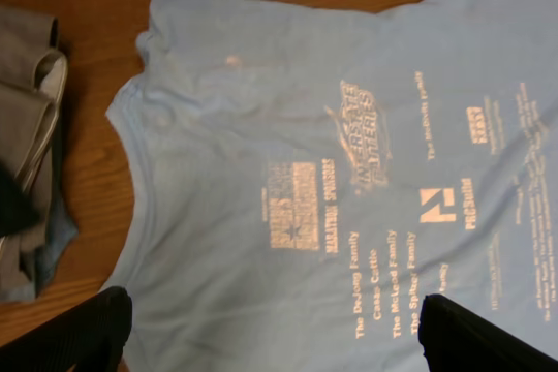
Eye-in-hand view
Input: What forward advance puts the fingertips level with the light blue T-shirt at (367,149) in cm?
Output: 26.8 centimeters
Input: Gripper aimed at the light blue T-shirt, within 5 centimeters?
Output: nope
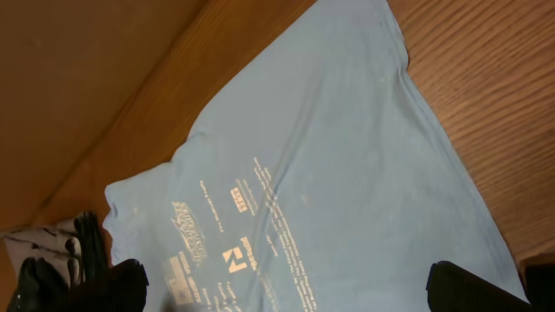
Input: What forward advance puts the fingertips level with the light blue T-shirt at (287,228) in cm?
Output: 29.9 centimeters
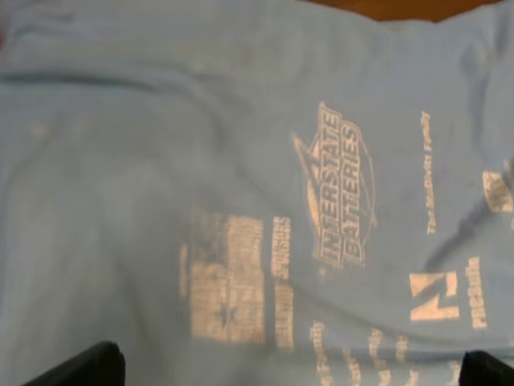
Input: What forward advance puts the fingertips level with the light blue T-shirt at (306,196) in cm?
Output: 20.3 centimeters
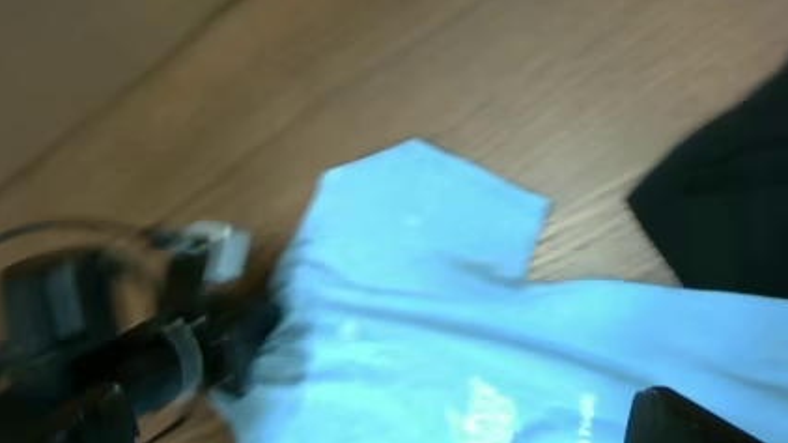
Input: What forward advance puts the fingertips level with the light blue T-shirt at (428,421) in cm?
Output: 30.7 centimeters
